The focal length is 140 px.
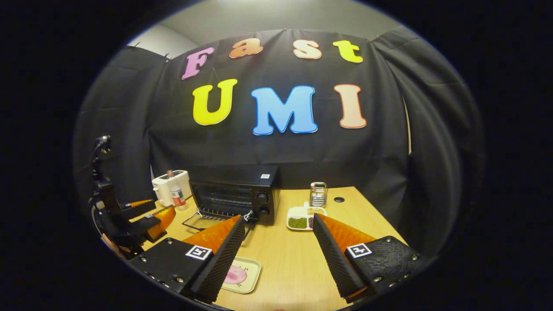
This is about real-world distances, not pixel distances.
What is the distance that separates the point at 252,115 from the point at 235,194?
470mm

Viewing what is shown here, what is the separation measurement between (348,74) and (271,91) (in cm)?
48.7

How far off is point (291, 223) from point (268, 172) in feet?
0.809

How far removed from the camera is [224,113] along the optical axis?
742 mm

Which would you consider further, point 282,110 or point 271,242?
point 282,110

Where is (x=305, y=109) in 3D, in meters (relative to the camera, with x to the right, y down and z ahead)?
(0.150, -0.268, 0.671)

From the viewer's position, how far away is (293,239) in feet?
1.205

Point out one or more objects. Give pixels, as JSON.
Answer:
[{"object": "food tray", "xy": [241, 275]}]

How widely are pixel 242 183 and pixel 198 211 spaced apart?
0.243m

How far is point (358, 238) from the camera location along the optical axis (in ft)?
0.255

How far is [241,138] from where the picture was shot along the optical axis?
75.0 cm

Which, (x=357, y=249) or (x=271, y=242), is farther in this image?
(x=271, y=242)

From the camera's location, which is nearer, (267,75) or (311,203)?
(311,203)

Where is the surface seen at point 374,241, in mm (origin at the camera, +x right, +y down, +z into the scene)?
(70, 68, 61)

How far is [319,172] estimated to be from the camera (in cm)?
71.4

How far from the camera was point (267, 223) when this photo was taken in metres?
0.473

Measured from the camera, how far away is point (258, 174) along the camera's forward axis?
539mm

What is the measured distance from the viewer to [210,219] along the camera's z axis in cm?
44.5
